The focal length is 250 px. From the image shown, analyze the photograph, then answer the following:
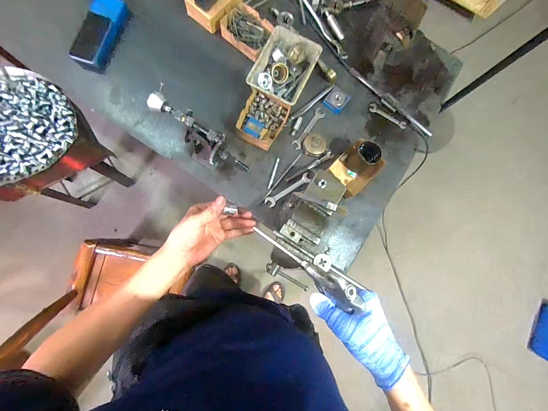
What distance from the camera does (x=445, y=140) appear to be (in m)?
1.694

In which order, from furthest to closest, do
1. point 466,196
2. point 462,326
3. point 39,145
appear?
point 466,196 > point 462,326 > point 39,145

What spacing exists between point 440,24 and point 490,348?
224.7 centimetres

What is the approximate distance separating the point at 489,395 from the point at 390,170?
5.213ft

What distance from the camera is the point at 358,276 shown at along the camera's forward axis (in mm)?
1529

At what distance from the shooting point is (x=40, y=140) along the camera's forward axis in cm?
77.3

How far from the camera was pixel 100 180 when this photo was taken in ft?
4.440

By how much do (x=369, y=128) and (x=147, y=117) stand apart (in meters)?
0.758

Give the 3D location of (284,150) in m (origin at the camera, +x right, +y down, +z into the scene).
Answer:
(0.037, -0.186, 0.830)

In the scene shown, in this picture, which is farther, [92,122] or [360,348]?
[92,122]

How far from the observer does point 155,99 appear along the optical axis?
0.619 meters

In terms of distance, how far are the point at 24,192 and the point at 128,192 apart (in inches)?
18.67

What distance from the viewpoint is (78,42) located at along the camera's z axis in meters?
0.801

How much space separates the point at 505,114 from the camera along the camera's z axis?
1747 mm

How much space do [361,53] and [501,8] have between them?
1472 mm

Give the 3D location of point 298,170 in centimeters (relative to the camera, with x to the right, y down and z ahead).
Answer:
(8.3, -11.8, 82.2)

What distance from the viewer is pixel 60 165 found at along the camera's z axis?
85.9 centimetres

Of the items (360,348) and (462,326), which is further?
(462,326)

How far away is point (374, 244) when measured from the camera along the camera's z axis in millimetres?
1489

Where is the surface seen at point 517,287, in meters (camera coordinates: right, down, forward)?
(1.492, 0.507, 1.514)

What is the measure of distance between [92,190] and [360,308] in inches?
59.77

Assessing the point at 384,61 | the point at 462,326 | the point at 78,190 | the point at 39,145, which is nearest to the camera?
the point at 39,145

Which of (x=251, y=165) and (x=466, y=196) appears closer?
(x=251, y=165)
